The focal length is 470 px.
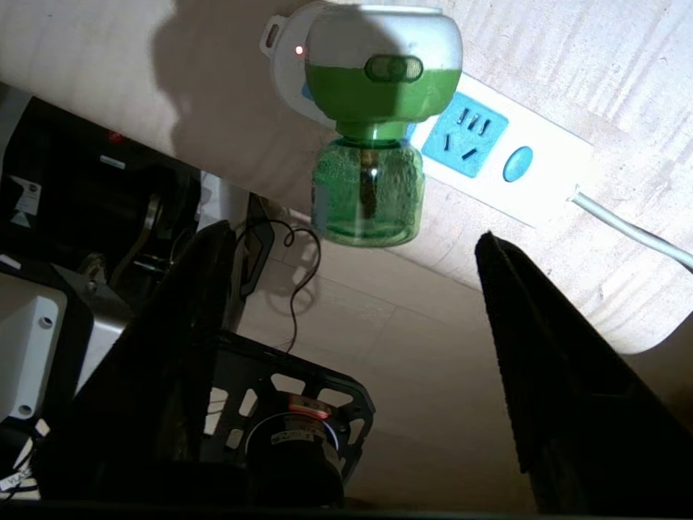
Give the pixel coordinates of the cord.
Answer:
[646, 241]

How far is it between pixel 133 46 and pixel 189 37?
32 mm

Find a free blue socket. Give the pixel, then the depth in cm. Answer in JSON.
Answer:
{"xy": [465, 134], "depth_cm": 24.8}

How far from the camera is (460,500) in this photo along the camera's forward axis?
1.631 metres

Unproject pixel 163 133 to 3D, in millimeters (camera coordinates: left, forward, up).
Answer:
(110, 270, 76)

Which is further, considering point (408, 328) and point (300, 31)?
point (408, 328)

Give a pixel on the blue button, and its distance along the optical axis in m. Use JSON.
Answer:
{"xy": [517, 162], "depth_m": 0.257}

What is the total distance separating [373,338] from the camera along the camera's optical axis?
135.3cm

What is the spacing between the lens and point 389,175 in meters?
0.172

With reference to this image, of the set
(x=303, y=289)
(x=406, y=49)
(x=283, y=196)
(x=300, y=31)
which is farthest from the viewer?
(x=303, y=289)

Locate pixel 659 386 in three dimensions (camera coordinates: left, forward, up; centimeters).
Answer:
(-104.3, 160.6, -42.2)

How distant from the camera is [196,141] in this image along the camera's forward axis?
0.893ft

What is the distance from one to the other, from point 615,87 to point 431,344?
115.0 centimetres

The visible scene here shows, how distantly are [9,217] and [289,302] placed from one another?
694 mm

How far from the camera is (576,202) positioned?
0.977 feet

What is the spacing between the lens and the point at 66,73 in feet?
0.813

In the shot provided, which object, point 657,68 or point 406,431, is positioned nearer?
point 657,68

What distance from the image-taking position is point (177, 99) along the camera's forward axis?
0.852 feet

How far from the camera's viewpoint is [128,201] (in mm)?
899

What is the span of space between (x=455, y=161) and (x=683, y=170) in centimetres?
15.8
